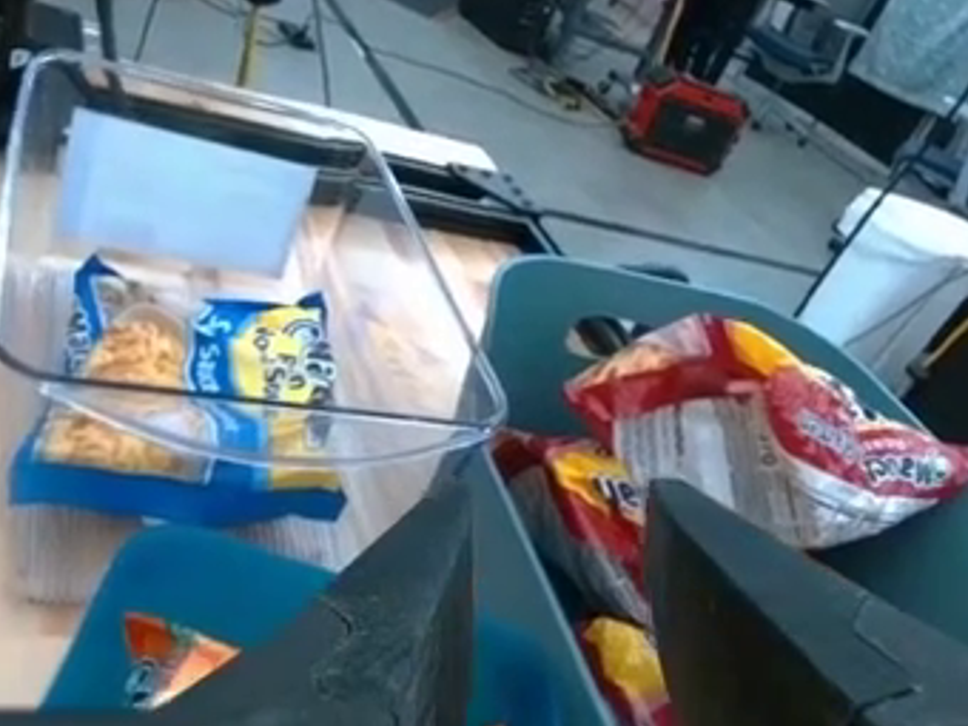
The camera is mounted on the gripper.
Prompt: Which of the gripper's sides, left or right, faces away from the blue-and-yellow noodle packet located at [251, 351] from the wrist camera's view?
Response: Right.

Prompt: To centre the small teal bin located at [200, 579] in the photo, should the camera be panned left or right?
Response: Left.

